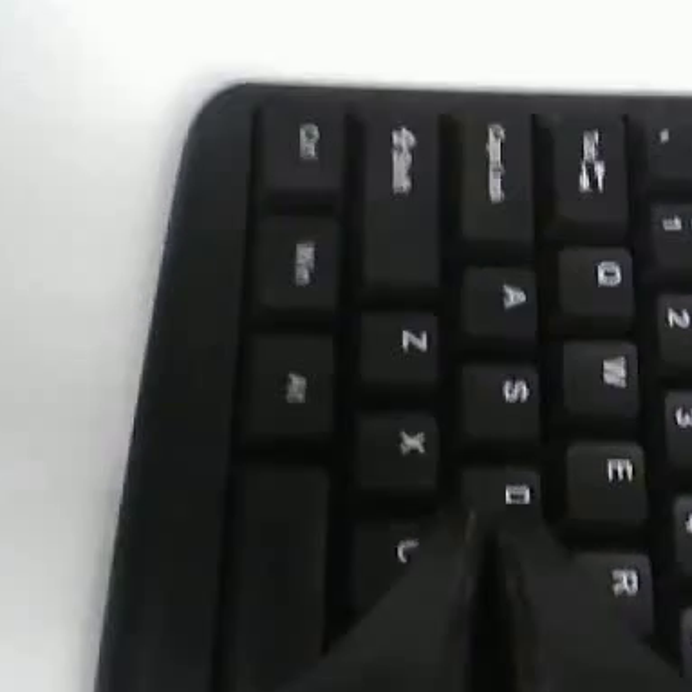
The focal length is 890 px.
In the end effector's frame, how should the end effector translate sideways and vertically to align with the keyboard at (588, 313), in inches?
0.8 right / 0.9 up
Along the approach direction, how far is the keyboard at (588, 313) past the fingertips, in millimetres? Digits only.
63
